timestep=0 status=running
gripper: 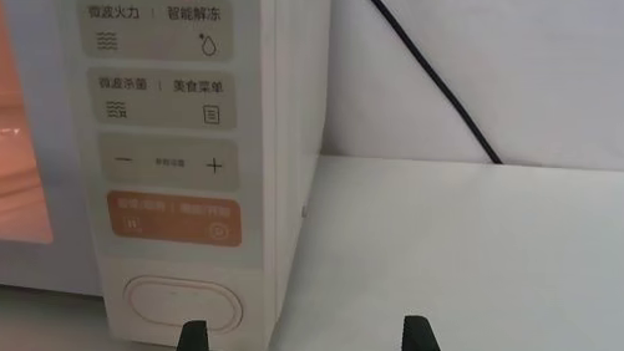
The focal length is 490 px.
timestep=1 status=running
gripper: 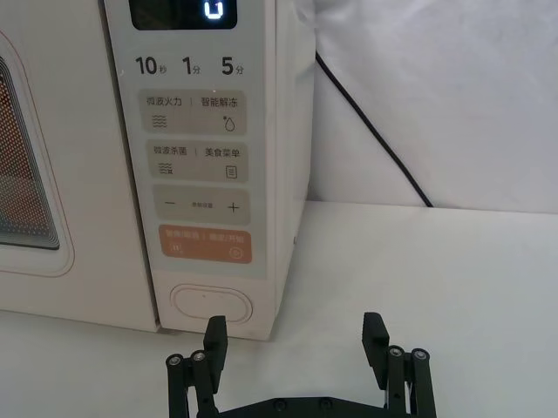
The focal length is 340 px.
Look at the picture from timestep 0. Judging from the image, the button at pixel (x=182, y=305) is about 57 millimeters long.
